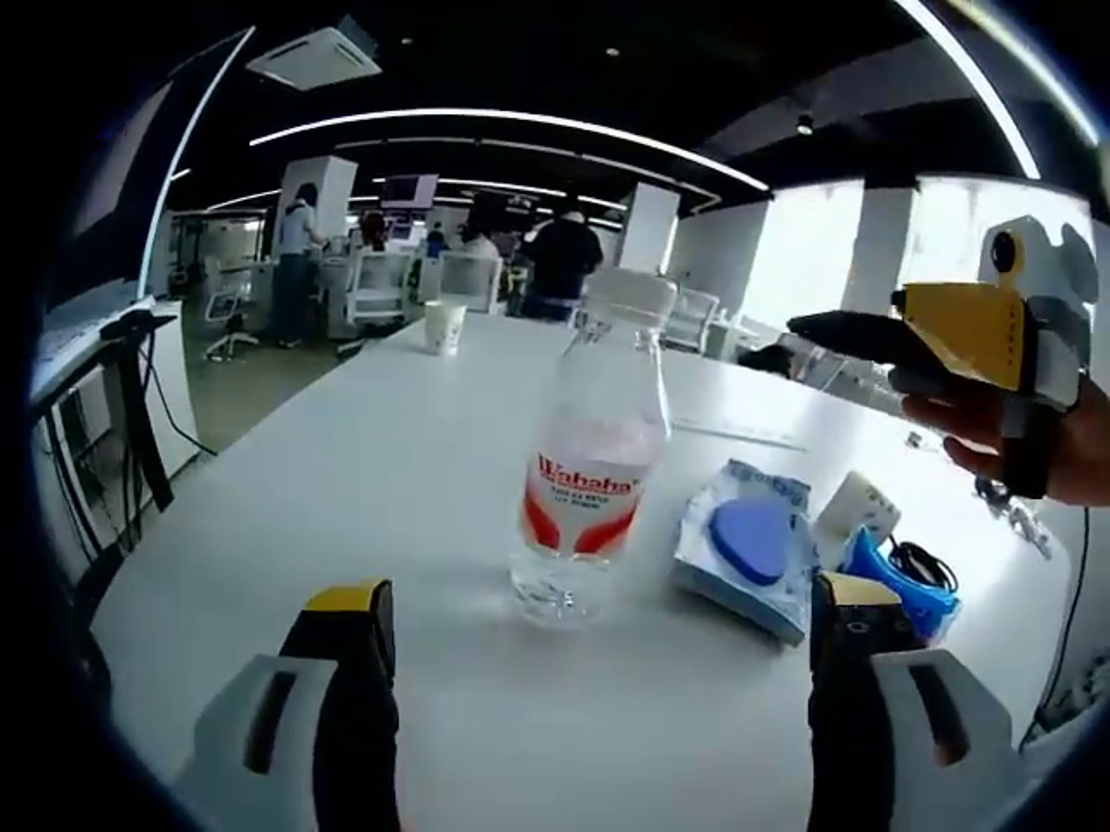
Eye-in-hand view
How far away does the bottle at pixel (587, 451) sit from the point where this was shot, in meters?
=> 0.130 m
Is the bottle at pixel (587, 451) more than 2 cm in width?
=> yes
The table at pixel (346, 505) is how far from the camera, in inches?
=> 8.5 in
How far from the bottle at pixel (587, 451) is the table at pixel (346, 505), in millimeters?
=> 199 mm
